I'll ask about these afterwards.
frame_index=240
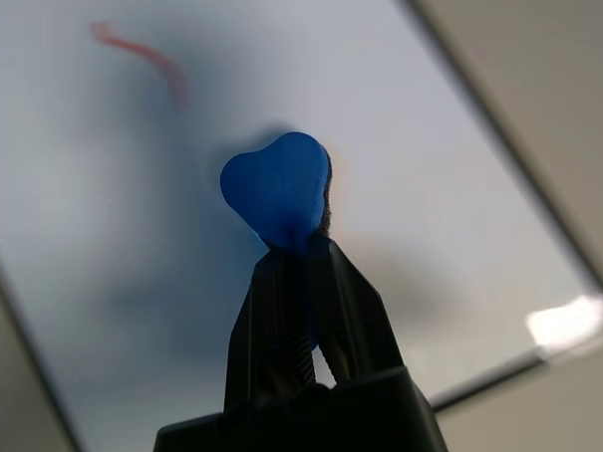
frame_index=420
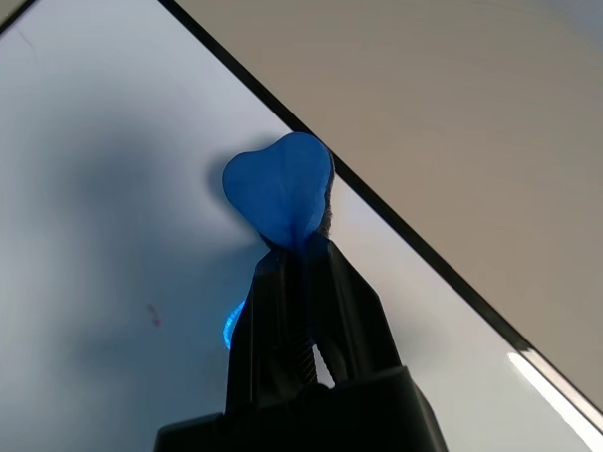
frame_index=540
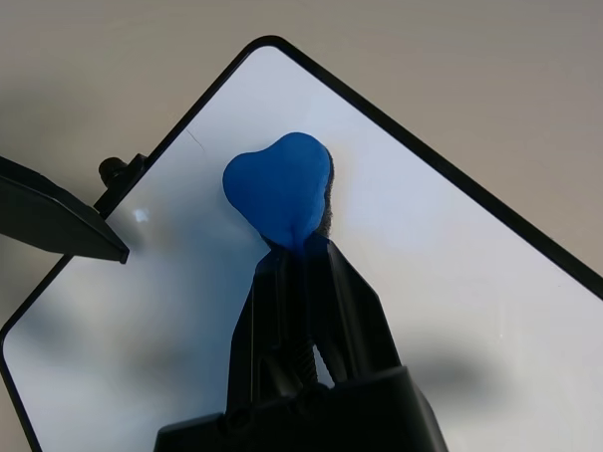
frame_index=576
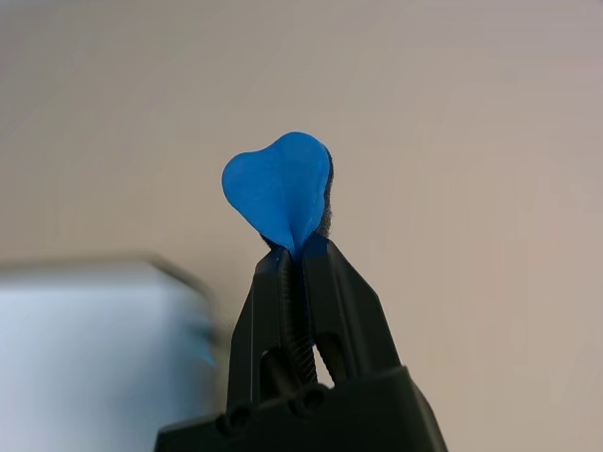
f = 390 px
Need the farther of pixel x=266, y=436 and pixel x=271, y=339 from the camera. It's pixel x=271, y=339.
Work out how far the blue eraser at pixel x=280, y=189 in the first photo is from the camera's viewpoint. Looks like 5.4 inches.
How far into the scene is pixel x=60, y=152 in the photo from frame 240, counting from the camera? Depth: 7.0 inches.
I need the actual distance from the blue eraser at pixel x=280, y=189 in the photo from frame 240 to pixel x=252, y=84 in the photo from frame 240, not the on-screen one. It's about 2.5 inches.
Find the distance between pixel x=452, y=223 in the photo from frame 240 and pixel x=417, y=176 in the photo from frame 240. Best guess: 1.0 inches.
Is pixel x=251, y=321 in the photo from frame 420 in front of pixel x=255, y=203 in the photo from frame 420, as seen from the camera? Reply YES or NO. YES
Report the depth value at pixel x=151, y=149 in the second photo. It's about 7.4 inches away.
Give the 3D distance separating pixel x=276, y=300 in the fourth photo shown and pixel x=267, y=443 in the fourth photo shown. approx 1.5 inches
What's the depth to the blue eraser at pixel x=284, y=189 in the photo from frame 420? About 5.5 inches.
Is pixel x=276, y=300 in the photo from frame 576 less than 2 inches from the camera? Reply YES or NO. NO
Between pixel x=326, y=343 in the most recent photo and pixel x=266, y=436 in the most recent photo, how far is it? ~1.0 inches
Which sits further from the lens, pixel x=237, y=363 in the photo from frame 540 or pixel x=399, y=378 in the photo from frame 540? pixel x=237, y=363 in the photo from frame 540
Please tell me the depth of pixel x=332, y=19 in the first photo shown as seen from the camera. About 6.6 inches from the camera.
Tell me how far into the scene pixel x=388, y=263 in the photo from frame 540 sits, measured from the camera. Depth: 7.2 inches.
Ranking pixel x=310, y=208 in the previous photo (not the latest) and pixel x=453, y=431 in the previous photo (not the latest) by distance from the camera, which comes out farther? Pixel x=453, y=431 in the previous photo (not the latest) is farther.
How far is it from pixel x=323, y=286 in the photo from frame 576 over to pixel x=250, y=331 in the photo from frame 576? I'd say 0.8 inches.
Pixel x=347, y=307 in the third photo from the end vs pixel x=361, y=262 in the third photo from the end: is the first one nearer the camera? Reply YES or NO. YES
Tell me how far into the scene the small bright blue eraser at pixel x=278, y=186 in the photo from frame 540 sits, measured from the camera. 5.5 inches.
